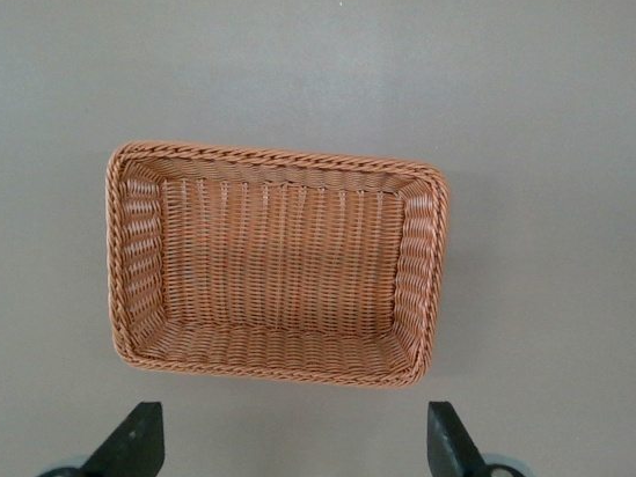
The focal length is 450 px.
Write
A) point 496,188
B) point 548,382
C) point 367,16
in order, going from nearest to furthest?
point 367,16 → point 496,188 → point 548,382

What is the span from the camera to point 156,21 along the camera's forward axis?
1.561ft

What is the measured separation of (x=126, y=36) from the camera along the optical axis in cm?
47.9

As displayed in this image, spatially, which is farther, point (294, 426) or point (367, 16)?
point (294, 426)

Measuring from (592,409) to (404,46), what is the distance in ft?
1.62

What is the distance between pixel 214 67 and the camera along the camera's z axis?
48.3 centimetres

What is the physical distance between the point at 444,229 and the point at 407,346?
0.463ft

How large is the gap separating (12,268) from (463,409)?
56.9cm

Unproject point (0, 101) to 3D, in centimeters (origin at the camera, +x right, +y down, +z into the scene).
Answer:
(-34.7, -15.0, 49.3)

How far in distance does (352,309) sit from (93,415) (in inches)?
13.87

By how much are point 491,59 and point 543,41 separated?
5.8cm

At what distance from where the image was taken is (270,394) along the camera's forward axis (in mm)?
551

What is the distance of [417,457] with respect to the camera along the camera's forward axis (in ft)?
1.85

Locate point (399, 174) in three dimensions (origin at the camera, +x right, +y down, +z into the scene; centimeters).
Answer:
(8.0, -6.3, 44.2)

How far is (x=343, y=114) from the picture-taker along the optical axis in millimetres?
490

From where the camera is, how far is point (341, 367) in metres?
0.49

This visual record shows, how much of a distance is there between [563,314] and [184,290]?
17.67 inches

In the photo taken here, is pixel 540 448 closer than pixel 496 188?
No

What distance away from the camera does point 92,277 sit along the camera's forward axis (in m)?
0.53

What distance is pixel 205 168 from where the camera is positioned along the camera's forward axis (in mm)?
469

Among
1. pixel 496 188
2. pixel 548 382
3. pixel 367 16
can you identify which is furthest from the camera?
pixel 548 382

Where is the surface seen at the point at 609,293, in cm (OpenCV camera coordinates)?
(34.6, 6.5, 52.2)

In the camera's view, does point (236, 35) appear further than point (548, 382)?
No
